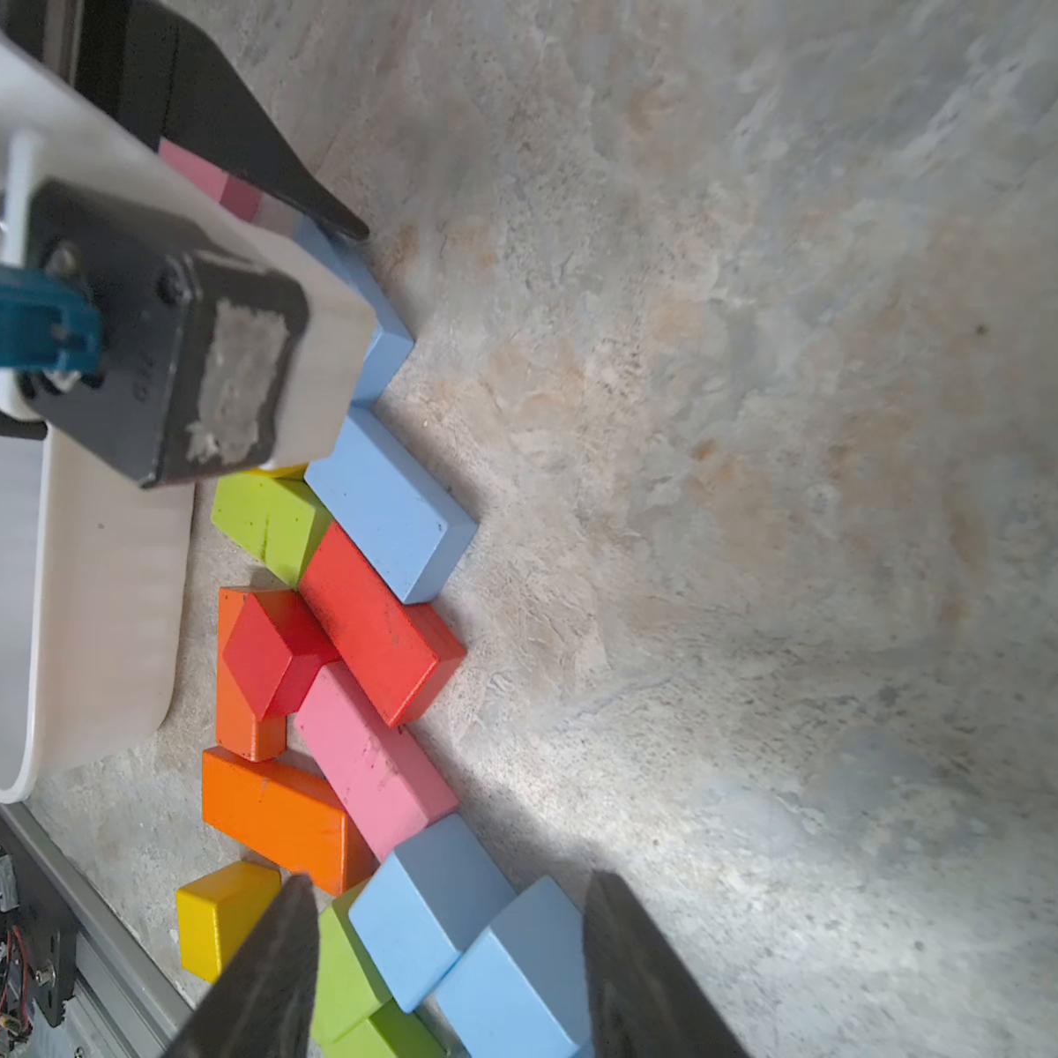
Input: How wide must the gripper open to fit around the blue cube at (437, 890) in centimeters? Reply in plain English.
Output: Edge to edge, the blue cube at (437, 890) spans 3.0 centimeters.
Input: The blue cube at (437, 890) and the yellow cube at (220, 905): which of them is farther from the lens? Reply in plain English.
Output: Of the pair the blue cube at (437, 890) and the yellow cube at (220, 905), the one farther out is the yellow cube.
